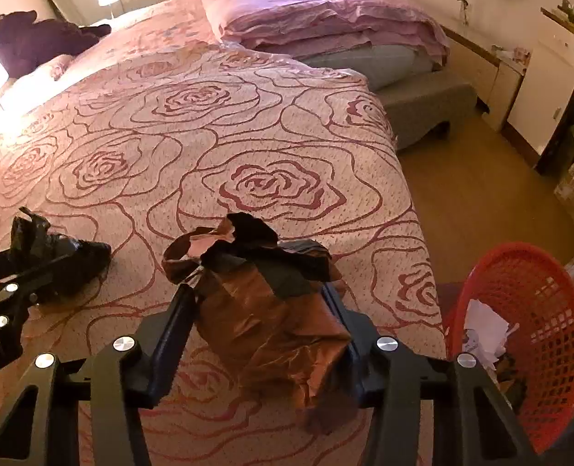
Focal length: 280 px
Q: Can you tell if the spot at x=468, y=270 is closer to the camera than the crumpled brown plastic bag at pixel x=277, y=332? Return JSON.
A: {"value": false}
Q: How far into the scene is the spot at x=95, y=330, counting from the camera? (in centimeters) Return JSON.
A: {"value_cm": 13.2}
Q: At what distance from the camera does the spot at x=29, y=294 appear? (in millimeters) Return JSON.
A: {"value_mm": 96}
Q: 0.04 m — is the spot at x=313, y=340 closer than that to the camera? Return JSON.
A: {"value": false}
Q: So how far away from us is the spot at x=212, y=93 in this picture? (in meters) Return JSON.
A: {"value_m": 0.261}
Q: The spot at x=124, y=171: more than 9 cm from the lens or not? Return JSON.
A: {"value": true}
